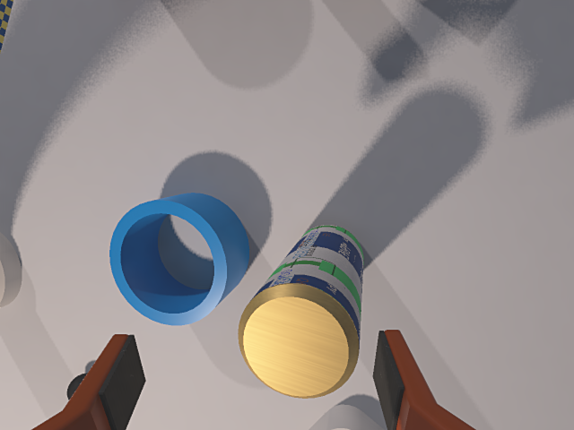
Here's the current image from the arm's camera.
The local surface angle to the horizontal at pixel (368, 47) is 0 degrees.
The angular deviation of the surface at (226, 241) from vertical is 0 degrees.
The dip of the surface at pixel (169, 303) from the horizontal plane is 90 degrees.
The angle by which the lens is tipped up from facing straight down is 16 degrees.
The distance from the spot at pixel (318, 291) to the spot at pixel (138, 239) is 19.0 centimetres.
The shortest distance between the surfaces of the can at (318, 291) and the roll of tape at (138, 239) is 3.9 centimetres.
